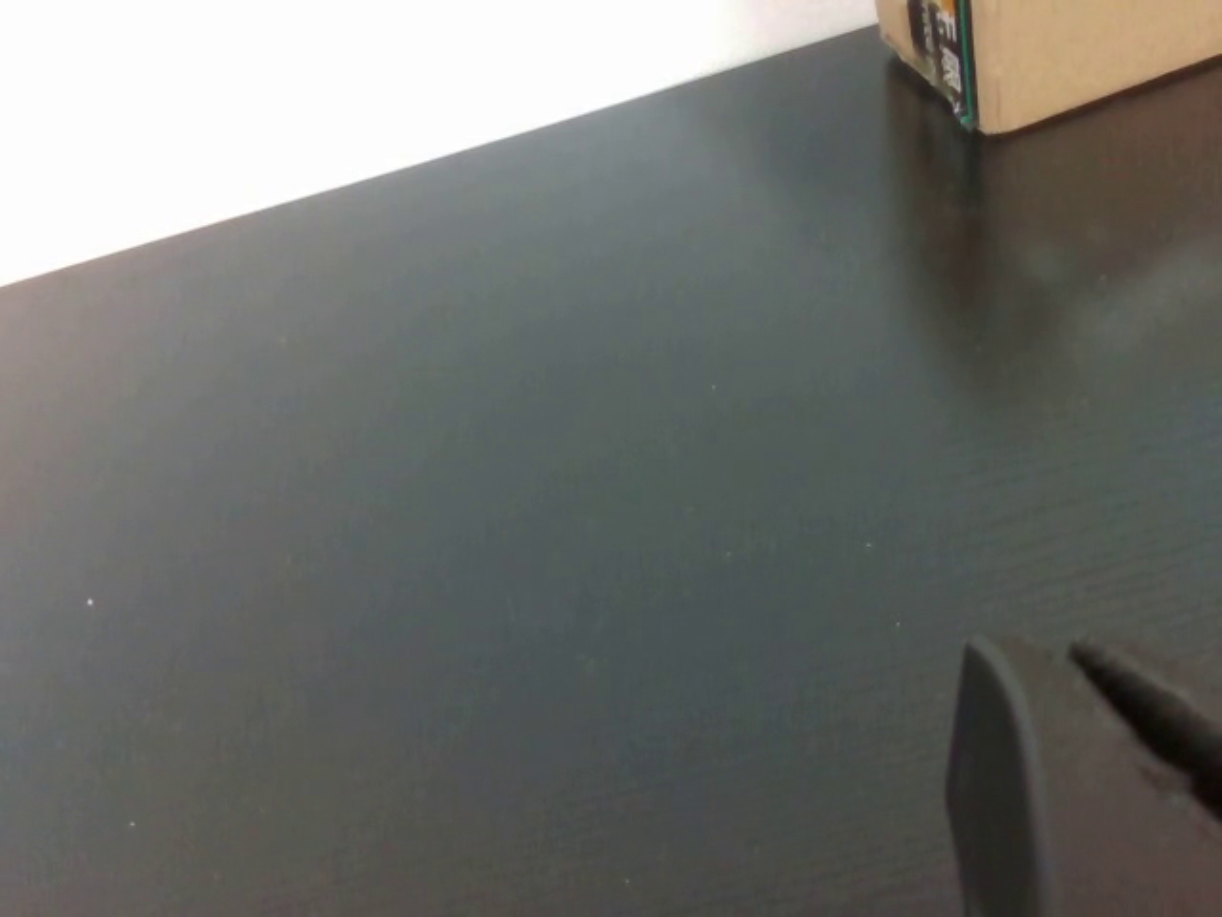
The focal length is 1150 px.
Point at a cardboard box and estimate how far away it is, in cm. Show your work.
Position in the image: (1012, 62)
Endpoints: (911, 66), (1190, 66)
Apparent span = 1190 - 911 = 279 px
Actual span ≈ 10.5 cm
Distance = focal length · actual span / apparent span = 1150 · 10.5 / 279 = 43.3 cm
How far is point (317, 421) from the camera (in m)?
0.442
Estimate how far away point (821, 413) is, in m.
0.359
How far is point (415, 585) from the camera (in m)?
0.358
